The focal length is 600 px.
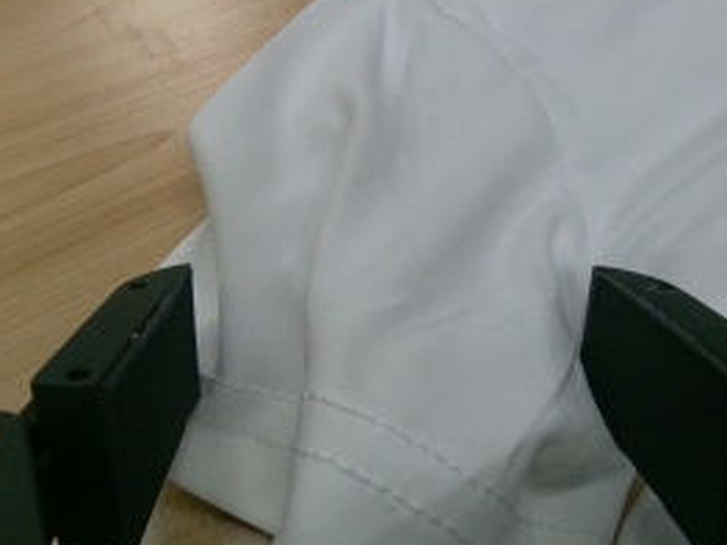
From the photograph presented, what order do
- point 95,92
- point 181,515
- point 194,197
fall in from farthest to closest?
point 95,92 > point 194,197 > point 181,515

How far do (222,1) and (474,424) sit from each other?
12.8 centimetres

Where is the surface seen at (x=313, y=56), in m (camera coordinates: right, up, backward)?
(-0.011, 0.046, -0.129)

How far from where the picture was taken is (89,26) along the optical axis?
150 mm

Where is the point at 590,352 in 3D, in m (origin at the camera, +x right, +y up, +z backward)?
(0.035, -0.012, -0.094)

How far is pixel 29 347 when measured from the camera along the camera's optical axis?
0.351ft

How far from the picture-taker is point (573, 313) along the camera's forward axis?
9.9 centimetres

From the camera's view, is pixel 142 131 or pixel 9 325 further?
pixel 142 131

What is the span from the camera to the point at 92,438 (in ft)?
0.209

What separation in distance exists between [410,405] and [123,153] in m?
0.086

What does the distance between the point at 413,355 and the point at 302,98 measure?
6.0cm

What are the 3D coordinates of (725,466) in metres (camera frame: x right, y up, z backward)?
(0.040, -0.022, -0.068)

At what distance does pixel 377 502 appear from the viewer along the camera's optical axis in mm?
81

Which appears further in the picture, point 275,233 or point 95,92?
point 95,92

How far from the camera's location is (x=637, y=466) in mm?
84

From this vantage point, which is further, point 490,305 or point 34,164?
point 34,164

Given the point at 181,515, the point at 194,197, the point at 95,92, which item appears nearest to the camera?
the point at 181,515

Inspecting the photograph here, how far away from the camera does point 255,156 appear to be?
4.40 inches

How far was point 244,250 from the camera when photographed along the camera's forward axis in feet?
0.328

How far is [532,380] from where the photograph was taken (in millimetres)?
91

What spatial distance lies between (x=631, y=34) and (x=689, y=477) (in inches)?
4.50

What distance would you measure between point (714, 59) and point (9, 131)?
163 mm
